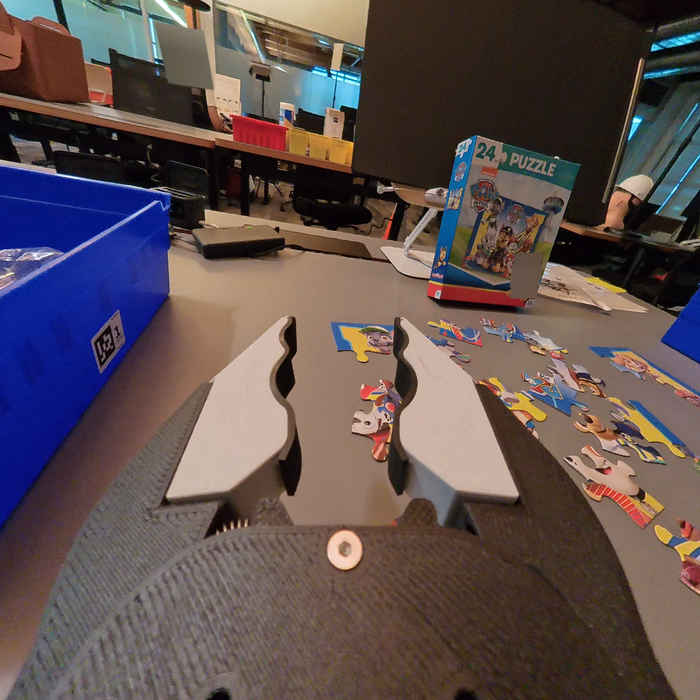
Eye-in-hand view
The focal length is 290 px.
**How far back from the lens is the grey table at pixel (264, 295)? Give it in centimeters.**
About 37.1 cm

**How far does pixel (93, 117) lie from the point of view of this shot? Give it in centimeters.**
About 127.0 cm

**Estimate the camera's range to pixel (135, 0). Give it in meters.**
About 4.224 m

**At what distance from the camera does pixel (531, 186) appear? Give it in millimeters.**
About 419 mm

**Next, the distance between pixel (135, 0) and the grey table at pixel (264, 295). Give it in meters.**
About 6.948 m

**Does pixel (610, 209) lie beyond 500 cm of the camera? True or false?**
False

